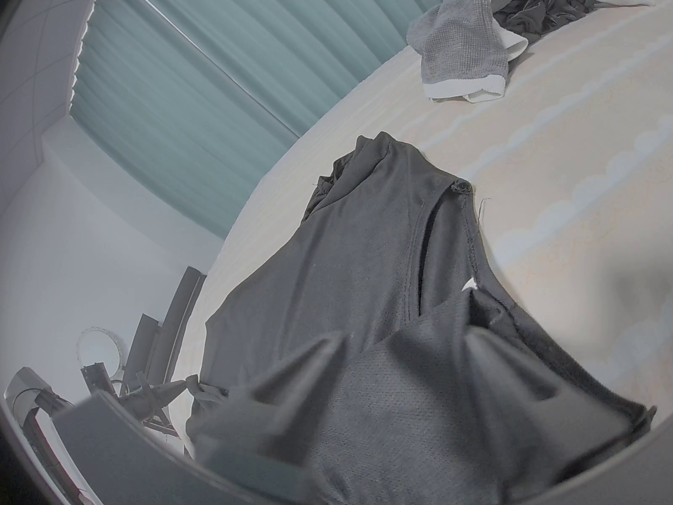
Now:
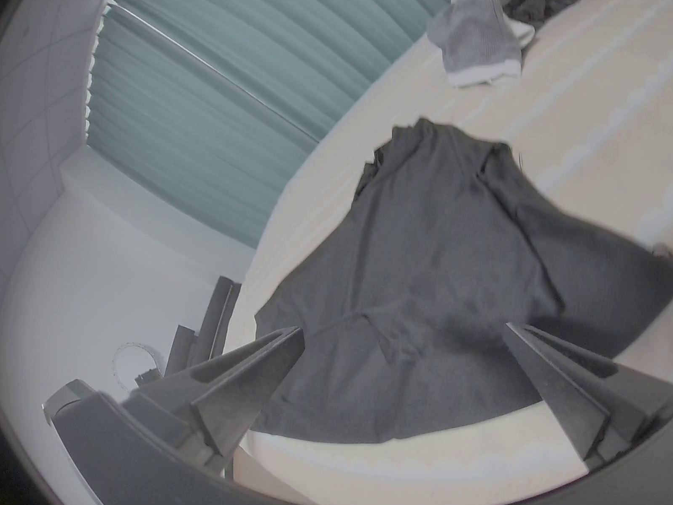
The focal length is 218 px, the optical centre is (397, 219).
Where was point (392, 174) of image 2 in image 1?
[344, 196]
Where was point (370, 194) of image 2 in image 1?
[319, 215]
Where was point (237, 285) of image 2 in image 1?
[203, 278]
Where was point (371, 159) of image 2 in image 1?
[329, 172]
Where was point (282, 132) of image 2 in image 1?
[263, 124]
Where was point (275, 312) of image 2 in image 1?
[222, 325]
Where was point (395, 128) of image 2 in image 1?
[360, 139]
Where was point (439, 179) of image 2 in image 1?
[386, 215]
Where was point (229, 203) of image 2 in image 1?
[203, 192]
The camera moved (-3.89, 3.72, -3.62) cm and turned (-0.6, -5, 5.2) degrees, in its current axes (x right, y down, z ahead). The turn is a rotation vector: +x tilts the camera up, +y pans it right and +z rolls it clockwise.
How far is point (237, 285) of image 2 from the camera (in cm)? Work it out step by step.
Match in image 1: (203, 278)
Lens distortion: too large to triangulate
Depth by eye ≈ 195.2 cm
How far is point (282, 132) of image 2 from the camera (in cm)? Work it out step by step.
Match in image 1: (263, 124)
Lens distortion: too large to triangulate
Depth by eye ≈ 144.9 cm
